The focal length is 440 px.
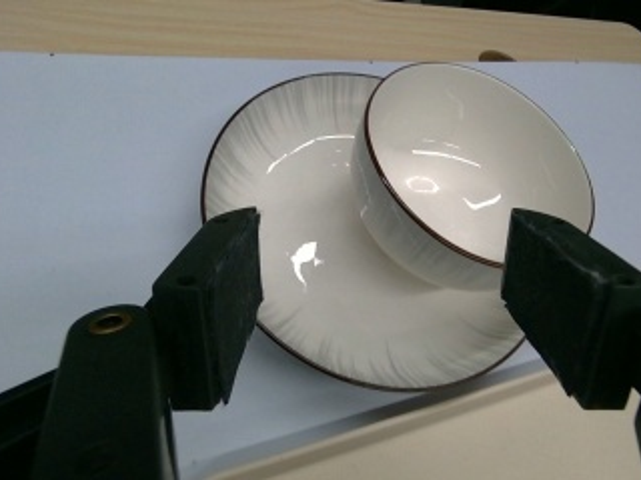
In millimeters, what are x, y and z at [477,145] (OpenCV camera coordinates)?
(87, -53, 234)

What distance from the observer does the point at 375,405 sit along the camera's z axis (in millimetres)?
200

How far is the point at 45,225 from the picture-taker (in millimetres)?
209

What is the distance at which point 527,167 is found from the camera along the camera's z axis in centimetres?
22.0

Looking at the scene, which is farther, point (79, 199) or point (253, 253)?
point (79, 199)

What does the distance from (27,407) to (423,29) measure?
0.404m

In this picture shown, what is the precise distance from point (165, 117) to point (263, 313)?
0.445 ft

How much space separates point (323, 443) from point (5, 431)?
13.1 cm

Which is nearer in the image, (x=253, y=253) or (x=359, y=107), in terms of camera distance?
(x=253, y=253)

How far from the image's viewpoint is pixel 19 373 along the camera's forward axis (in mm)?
179

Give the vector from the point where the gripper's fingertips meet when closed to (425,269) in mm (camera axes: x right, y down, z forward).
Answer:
(26, 5, 68)

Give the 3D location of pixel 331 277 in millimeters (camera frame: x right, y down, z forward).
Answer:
(6, 19, 220)

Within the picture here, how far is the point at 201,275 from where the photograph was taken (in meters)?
0.076

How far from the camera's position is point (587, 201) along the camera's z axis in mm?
192

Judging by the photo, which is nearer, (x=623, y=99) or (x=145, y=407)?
(x=145, y=407)

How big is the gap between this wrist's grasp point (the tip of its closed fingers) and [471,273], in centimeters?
7.0

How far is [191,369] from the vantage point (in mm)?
76

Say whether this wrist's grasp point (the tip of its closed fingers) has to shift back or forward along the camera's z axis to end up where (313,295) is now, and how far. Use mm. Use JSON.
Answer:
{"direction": "forward", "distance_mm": 101}

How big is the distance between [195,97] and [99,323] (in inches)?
8.60

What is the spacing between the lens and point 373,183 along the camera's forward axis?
0.173 meters

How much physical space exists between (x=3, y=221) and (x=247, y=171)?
0.111 metres

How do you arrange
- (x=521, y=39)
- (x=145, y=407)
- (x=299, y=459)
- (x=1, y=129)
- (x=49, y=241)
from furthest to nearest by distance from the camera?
(x=521, y=39) > (x=1, y=129) > (x=49, y=241) > (x=299, y=459) > (x=145, y=407)

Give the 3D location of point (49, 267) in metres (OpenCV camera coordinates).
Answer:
(-0.119, 0.012, 0.200)

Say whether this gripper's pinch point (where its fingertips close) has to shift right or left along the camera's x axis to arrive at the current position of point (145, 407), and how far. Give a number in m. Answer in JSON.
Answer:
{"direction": "left", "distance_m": 0.040}

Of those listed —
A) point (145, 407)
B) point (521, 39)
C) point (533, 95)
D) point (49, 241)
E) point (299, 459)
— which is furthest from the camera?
point (521, 39)

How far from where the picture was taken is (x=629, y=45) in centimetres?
46.8

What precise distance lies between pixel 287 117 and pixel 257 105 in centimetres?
2.1
